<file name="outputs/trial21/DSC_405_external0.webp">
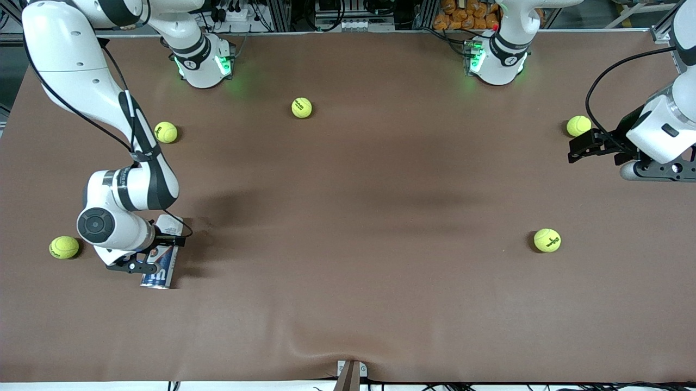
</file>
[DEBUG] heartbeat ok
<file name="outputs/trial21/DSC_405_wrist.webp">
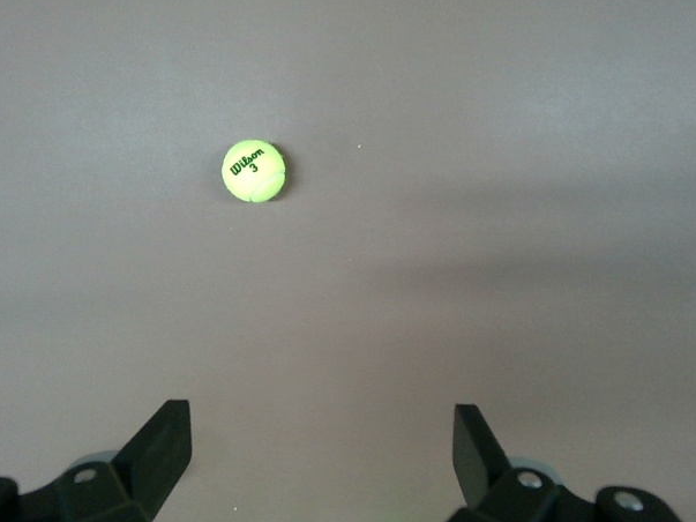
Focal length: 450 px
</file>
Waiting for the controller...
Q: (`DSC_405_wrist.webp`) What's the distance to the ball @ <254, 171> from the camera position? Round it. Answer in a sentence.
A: Looking through the camera, the ball @ <254, 171> is about 47 centimeters away.
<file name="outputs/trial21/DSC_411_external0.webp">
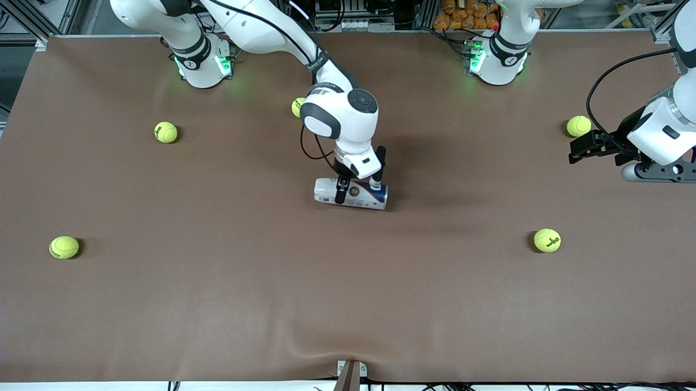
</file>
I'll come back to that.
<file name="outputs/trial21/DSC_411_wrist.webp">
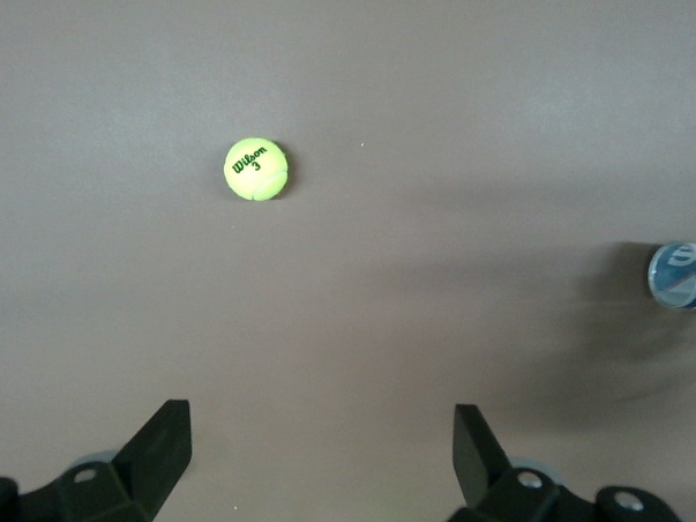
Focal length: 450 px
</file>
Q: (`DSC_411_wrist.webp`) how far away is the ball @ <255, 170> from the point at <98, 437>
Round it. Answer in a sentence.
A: Between the point at <98, 437> and the ball @ <255, 170>, the distance is 44 centimeters.
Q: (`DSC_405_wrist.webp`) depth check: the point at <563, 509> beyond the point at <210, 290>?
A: No.
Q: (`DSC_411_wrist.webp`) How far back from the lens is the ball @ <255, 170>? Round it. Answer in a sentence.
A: The ball @ <255, 170> has a depth from the camera of 47 centimeters.
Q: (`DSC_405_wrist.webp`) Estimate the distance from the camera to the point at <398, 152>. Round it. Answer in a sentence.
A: Measured from the camera, the point at <398, 152> is 53 centimeters away.
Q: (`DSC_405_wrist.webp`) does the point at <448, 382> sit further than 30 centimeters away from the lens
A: Yes.
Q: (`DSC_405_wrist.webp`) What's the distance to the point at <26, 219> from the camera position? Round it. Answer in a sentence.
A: The distance between the lens and the point at <26, 219> is 54 centimeters.
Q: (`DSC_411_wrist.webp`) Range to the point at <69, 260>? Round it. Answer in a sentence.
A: The point at <69, 260> lies at roughly 55 centimeters from the camera.
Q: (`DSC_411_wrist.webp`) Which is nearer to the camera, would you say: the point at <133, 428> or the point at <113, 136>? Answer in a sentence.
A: The nearer to the camera, of the point at <133, 428> and the point at <113, 136>, is the point at <113, 136>.
